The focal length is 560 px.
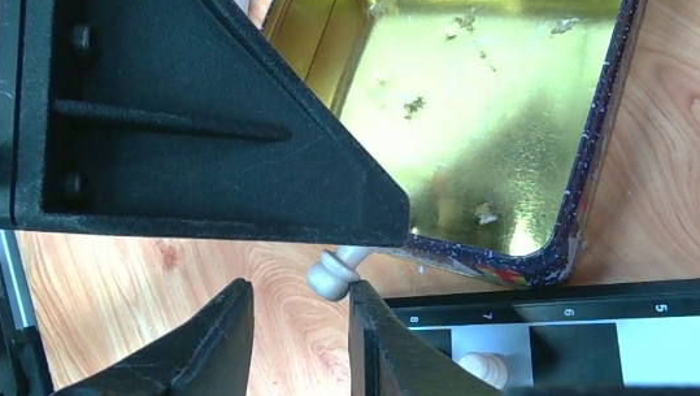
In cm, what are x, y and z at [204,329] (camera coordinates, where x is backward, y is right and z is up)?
(-10.3, -2.7, -2.5)

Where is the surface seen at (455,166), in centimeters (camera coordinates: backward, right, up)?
(-27.7, 5.1, 1.5)

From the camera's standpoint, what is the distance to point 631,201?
9.54 inches

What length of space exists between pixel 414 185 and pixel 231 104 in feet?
0.561

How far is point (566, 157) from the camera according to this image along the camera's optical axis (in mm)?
255

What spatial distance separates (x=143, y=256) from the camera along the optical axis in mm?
351

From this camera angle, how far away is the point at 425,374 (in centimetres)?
8.2

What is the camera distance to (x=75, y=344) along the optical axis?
1.147 ft

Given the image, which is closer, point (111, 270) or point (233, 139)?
point (233, 139)

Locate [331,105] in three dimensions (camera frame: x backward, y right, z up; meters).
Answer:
(-0.322, -0.011, 0.052)

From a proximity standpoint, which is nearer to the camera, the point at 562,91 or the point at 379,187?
the point at 379,187

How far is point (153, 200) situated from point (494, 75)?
0.694 ft

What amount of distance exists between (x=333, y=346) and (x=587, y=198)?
0.445 ft

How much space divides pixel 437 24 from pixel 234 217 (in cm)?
22.5

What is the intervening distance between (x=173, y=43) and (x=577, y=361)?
0.183 metres

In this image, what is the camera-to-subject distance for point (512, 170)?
0.264m

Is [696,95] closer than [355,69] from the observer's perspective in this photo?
Yes

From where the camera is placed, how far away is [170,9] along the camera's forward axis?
0.392 feet

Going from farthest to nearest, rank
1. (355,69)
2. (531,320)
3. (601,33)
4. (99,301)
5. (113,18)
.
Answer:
(99,301), (355,69), (601,33), (531,320), (113,18)

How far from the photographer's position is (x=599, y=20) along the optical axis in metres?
0.272

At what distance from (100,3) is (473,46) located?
219 mm

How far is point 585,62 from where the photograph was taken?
268 millimetres

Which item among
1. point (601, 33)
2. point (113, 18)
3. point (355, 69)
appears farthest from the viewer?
point (355, 69)
